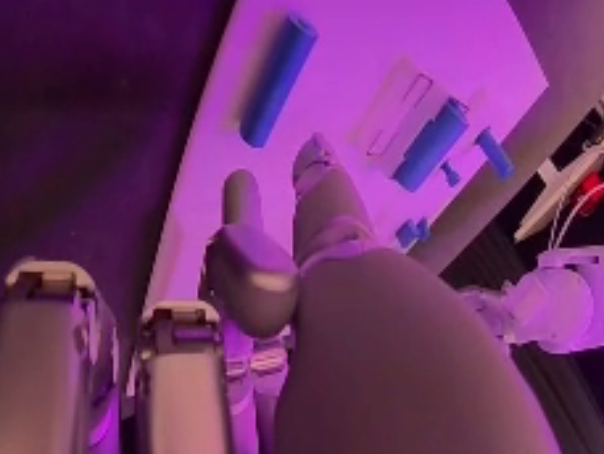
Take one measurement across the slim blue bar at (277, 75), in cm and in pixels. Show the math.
Physical size ≈ 4.8 cm
Edge pixels: (246, 140), (303, 22)
Apparent size = √((303 - 246)² + (140 - 22)²) = 131 px
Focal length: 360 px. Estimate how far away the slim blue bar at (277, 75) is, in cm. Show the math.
Distance = focal length · physical size / apparent size = 360 · 4.8 / 131 = 13.2 cm
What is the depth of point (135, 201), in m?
0.161
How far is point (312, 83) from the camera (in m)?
0.166
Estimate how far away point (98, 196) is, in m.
0.145
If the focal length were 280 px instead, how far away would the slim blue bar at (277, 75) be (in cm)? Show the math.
Distance = focal length · physical size / apparent size = 280 · 4.8 / 131 = 10.3 cm
